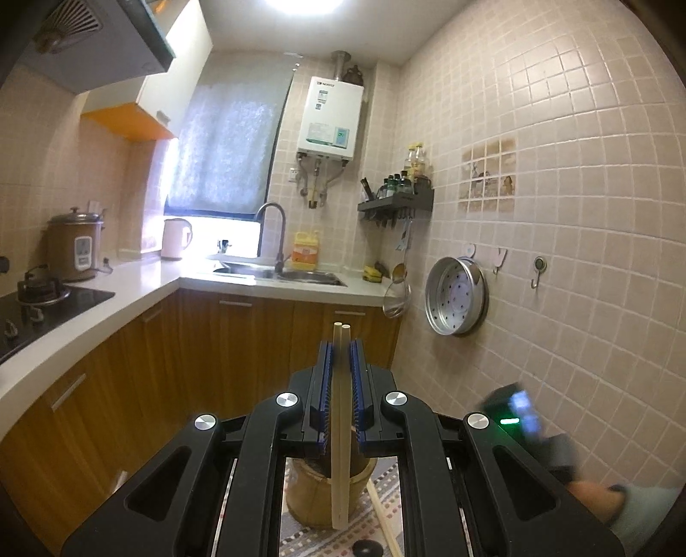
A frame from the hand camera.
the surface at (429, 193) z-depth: 1.027m
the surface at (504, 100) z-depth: 0.581m
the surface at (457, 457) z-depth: 0.061m
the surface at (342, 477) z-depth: 0.103m
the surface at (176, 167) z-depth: 1.306m
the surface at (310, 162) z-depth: 1.480m
